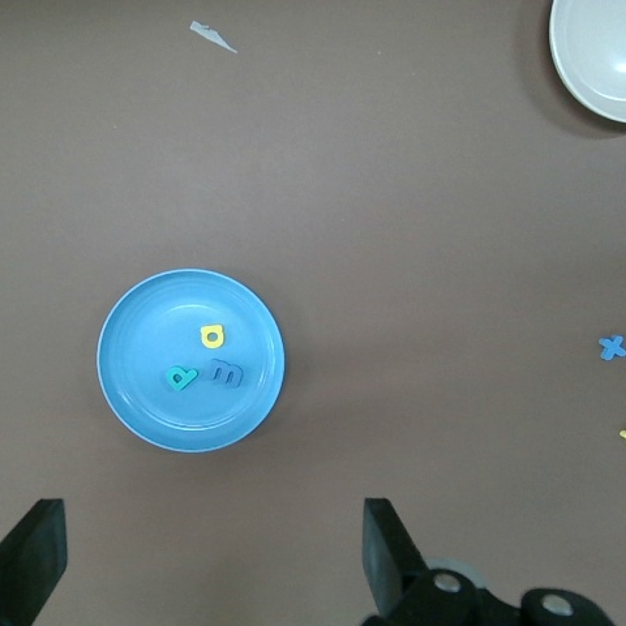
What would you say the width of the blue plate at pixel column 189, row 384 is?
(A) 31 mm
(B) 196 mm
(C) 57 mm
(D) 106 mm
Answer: (B) 196 mm
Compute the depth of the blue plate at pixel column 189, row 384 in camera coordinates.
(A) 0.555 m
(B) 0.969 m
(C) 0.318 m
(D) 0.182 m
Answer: (A) 0.555 m
